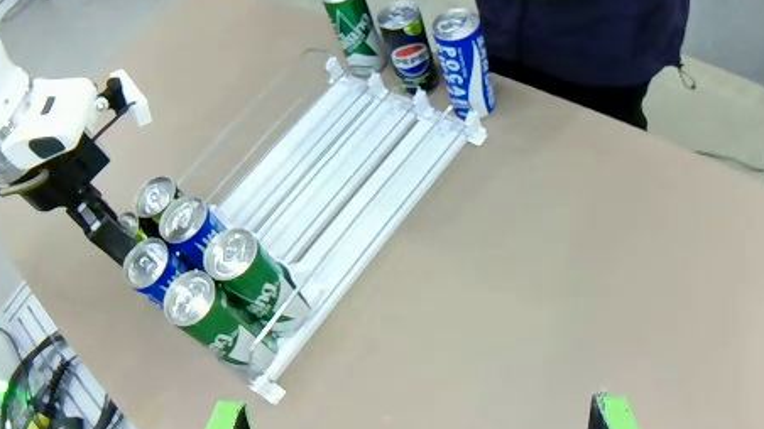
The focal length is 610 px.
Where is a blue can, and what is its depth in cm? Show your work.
Pixel: (458, 38)
Edge pixels: (441, 68), (487, 58)
Size in the image = sqrt((487 - 441)**2 + (68 - 58)**2) = 47 px
Actual size ~ 5.2 cm
Depth = focal length * actual size / size in the image = 610 * 5.2 / 47 = 67.5 cm
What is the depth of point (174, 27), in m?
0.98
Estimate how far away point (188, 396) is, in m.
0.60
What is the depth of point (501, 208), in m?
0.65
